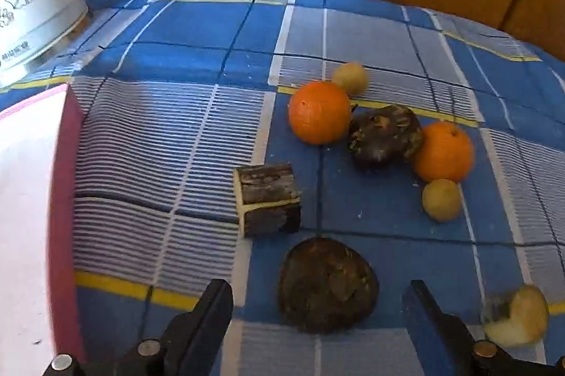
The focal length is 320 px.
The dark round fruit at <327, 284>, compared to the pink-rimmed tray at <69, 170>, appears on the right side in the image.
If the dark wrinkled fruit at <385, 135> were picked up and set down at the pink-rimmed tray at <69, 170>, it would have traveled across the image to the left.
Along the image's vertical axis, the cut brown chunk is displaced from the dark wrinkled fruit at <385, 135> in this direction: down.
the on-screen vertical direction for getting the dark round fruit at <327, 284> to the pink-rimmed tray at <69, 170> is up
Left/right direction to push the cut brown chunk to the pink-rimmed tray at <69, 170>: left.
